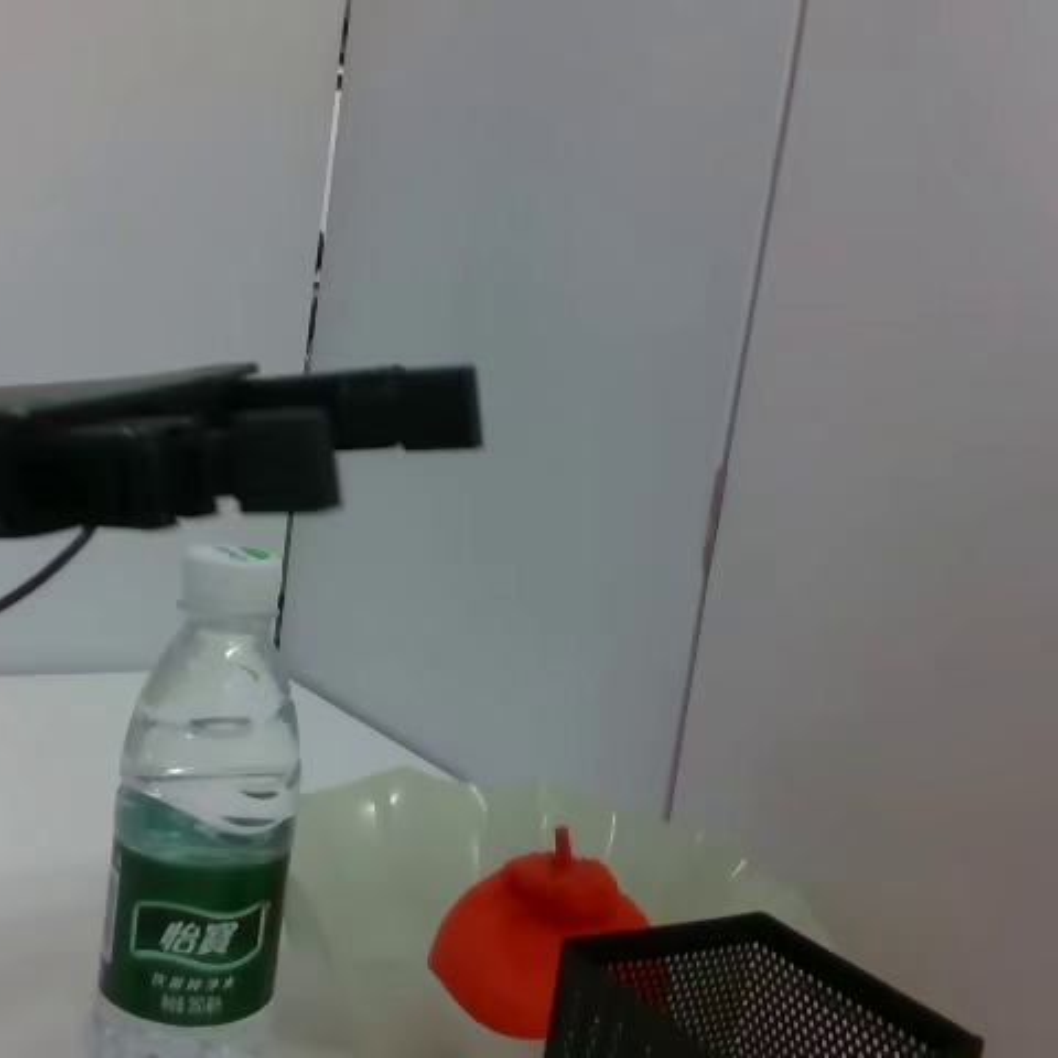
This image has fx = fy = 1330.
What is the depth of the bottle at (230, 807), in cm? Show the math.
Actual span: about 5.7 cm
Edges: (118, 796), (296, 814)
Span in pixels = sqrt((296 - 118)^2 + (814 - 796)^2) = 179 px
Distance = focal length * actual span / span in pixels = 1330 * 5.7 / 179 = 42.4 cm
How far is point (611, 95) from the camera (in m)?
0.687
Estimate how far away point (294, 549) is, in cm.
96.0
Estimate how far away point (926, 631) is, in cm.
52.8
